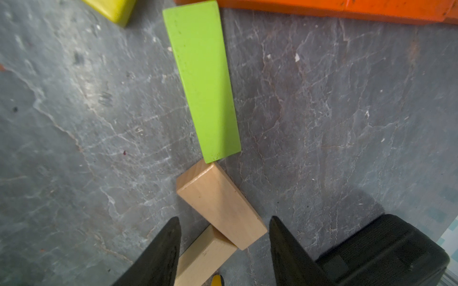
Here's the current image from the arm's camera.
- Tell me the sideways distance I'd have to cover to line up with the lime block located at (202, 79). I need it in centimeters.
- left 1.2 cm
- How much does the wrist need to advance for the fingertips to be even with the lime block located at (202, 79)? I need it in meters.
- about 0.023 m
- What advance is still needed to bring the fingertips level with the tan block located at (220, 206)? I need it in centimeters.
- about 2.1 cm
